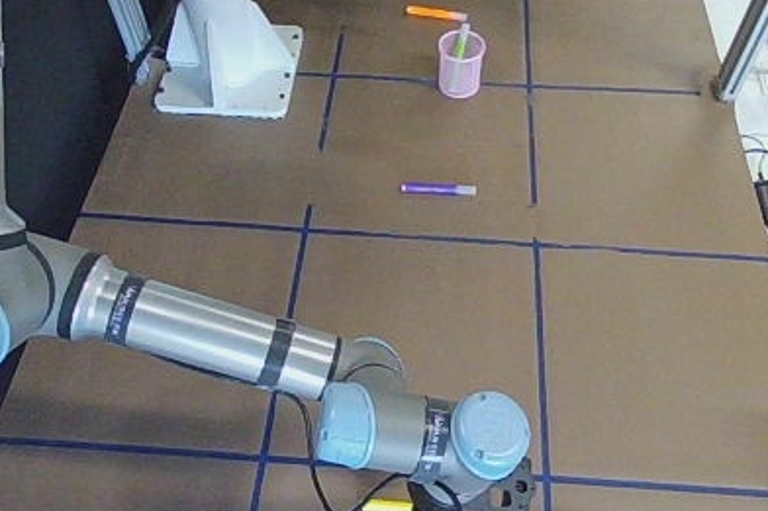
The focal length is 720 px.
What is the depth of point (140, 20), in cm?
139.3
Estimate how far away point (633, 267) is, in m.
1.213
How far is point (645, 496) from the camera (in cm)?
99.2
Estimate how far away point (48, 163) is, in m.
1.348
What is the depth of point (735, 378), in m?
1.092
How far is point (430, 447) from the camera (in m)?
0.666
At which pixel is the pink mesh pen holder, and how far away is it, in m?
(459, 65), 1.408 m
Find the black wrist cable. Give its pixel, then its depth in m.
(316, 492), 1.000 m
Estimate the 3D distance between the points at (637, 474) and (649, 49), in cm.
92.7
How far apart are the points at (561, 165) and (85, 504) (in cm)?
95.7
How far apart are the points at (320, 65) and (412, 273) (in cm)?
55.1
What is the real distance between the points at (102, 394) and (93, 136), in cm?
67.0
